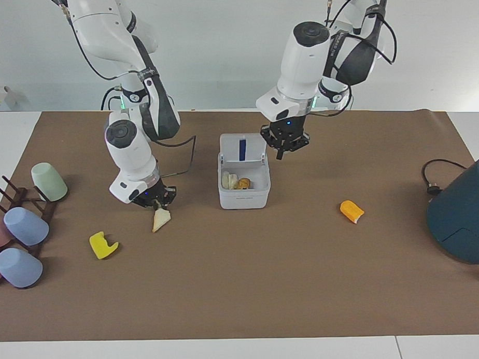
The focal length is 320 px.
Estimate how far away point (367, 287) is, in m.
0.861
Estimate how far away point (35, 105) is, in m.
1.973
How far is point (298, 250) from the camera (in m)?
0.919
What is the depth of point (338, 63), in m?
0.657
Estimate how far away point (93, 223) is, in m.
0.955
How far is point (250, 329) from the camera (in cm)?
79.3
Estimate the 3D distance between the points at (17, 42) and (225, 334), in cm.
175.4
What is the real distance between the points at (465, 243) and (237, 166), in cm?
67.1
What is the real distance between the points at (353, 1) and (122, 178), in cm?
70.2
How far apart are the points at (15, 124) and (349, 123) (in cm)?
125.0
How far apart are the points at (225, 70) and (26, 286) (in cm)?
143.6
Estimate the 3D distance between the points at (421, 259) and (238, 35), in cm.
133.5
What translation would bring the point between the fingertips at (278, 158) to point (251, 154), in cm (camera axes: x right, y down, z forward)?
-7.0, -1.5, 9.4
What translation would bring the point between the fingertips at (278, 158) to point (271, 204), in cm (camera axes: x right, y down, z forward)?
-0.2, 14.0, 13.2
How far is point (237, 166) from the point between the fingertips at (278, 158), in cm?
20.4
